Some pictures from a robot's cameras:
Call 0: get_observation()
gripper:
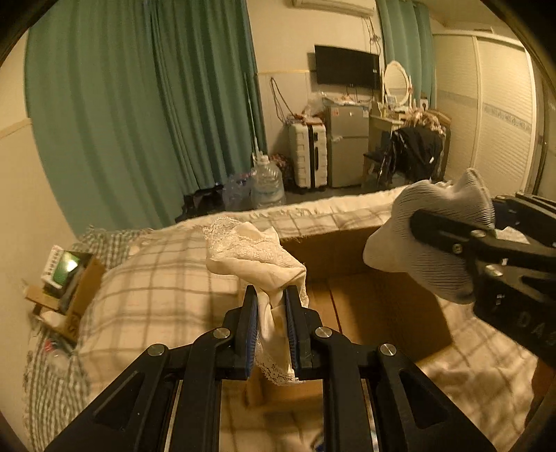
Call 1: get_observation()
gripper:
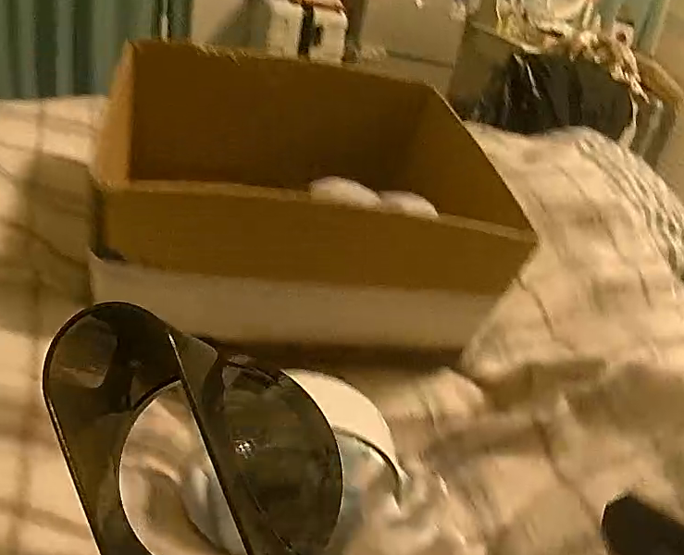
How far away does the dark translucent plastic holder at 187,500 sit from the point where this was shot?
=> Roughly 19.9 centimetres from the viewpoint.
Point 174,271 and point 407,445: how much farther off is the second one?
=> It's 3.7 centimetres farther away.
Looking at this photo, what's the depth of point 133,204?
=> Approximately 21.6 centimetres.
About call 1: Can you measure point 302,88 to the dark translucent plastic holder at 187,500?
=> approx 29.0 centimetres
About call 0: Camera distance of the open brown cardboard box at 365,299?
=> Roughly 29.2 centimetres from the viewpoint.
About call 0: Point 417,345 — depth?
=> That's 19.6 centimetres.
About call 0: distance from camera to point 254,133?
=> Point 254,133 sits about 194.0 centimetres away.
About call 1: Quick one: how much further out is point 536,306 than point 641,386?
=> Something like 11.5 centimetres.
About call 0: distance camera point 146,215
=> Depth: 121.6 centimetres.
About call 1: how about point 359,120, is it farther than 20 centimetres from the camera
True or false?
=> True
